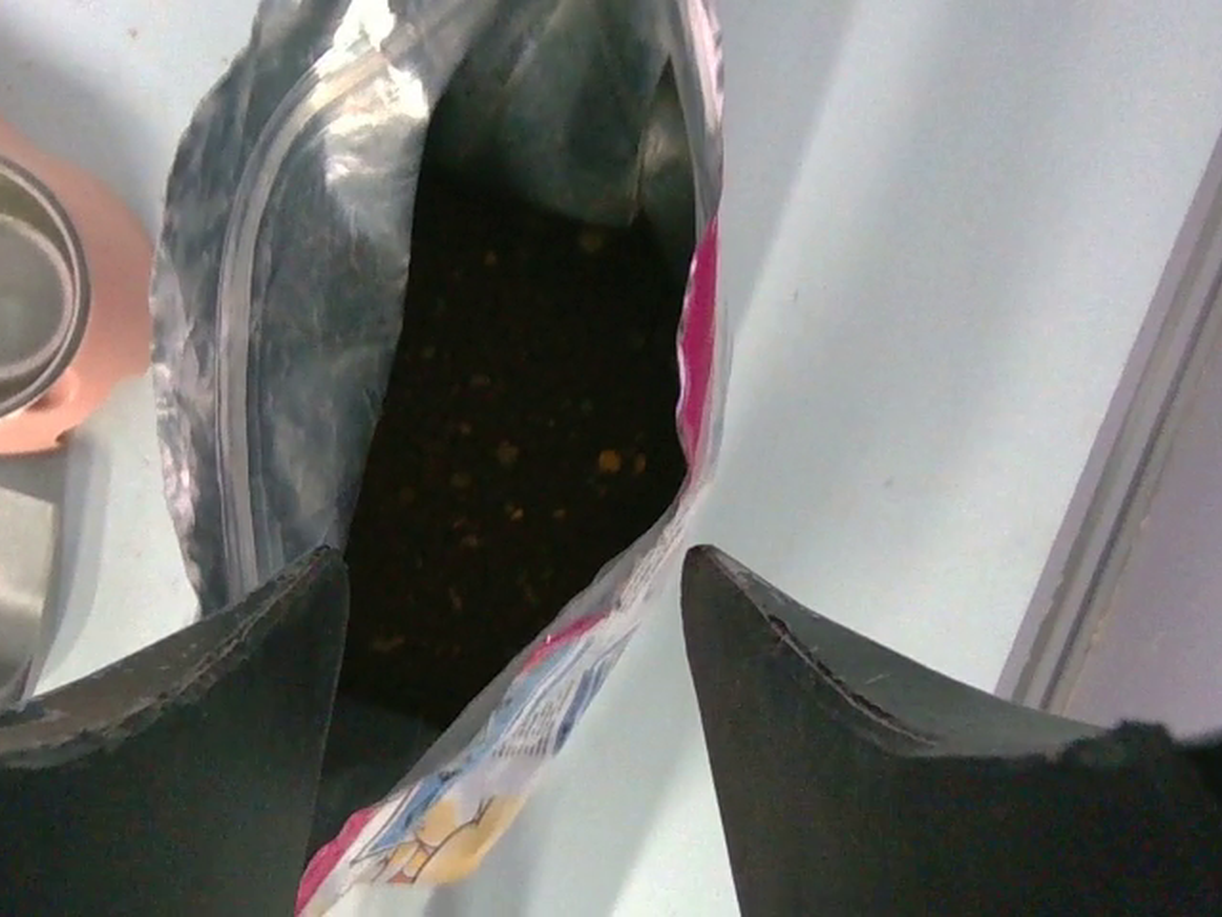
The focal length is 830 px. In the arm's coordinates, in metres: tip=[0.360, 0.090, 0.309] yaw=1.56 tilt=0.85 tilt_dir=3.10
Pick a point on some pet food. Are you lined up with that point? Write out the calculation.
Pet food: pixel (520, 442)
Where the gripper would land, going straight down: (504, 488)
Offset right in the image ≈ 0.006 m
Offset up in the image ≈ 0.018 m
Image right, in the arm's axes = (cos(yaw), sin(yaw)) = (cos(1.56), sin(1.56)) = (0.011, 1.000)
Image up, in the arm's axes = (-sin(yaw), cos(yaw)) = (-1.000, 0.011)
Move = offset right · image right + offset up · image up = 0.006 · (0.011, 1.000) + 0.018 · (-1.000, 0.011) = (-0.018, 0.006) m
Goal = tip + move = (0.360, 0.090) + (-0.018, 0.006) = (0.342, 0.096) m
Distance to move = √((-0.018)² + 0.006²) = 0.019 m
Lined up (within 0.02 m)? 0.019 < 0.02, so yes
